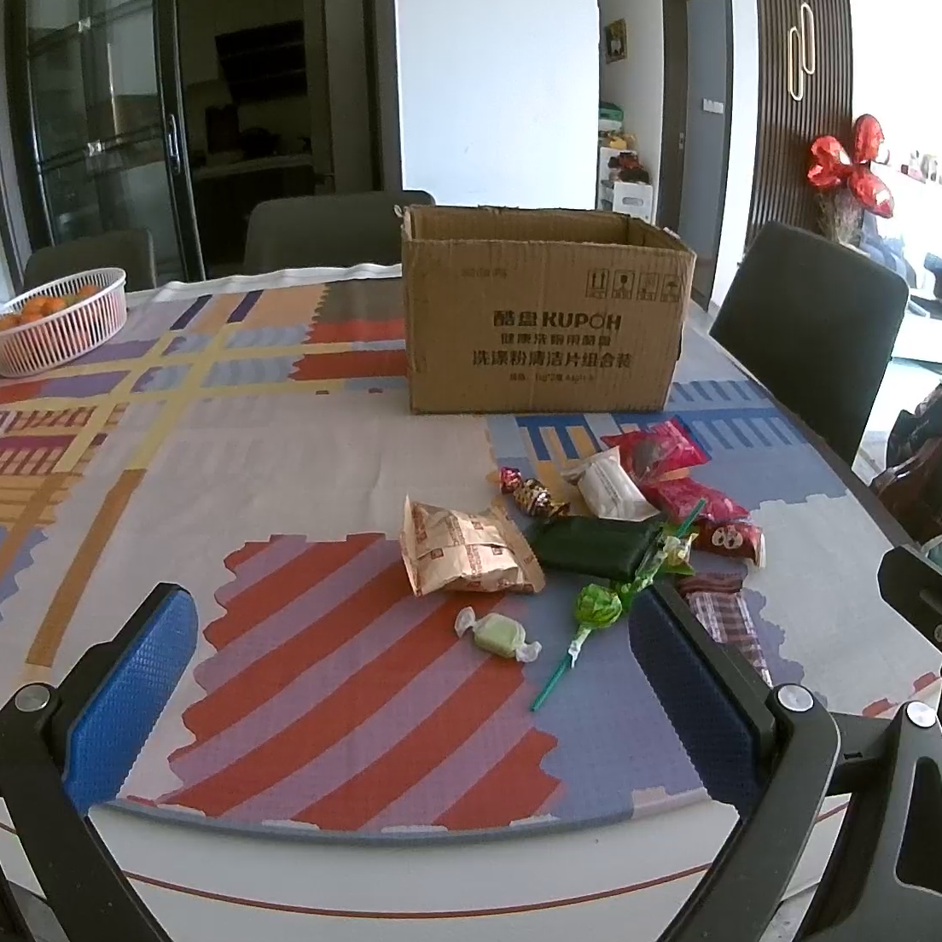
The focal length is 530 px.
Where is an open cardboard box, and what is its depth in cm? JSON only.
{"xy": [543, 324], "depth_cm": 38.7}
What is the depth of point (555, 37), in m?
1.153
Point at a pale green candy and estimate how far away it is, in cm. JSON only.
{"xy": [498, 636], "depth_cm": 25.1}
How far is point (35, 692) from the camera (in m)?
0.061
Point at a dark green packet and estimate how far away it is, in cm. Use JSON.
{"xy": [595, 546], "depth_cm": 28.0}
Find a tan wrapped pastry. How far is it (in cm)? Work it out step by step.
Position in the image: (471, 552)
Edges: (471, 513), (472, 591)
Size in the image = √((472 − 471)² + (591 − 513)²) = 78 px
Actual size ≈ 4.2 cm
Depth = focal length × actual size / size in the image = 530 × 4.2 / 78 = 28.5 cm
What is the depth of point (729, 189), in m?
2.181
